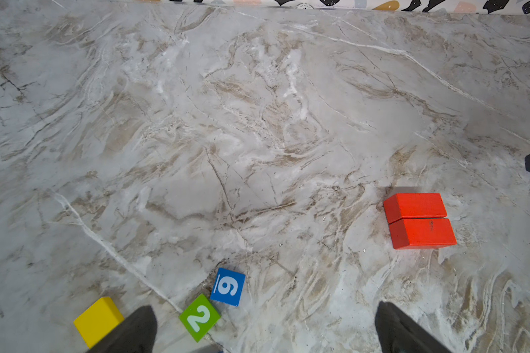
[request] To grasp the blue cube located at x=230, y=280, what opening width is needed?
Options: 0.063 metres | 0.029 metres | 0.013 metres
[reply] 0.029 metres
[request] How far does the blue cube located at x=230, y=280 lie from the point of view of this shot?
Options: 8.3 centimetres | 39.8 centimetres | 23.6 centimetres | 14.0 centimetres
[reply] 23.6 centimetres
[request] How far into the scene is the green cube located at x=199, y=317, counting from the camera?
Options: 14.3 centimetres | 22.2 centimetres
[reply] 22.2 centimetres
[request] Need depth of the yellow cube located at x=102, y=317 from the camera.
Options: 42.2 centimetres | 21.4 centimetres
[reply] 21.4 centimetres
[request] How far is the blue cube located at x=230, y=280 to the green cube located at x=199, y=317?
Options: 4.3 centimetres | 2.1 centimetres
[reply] 4.3 centimetres
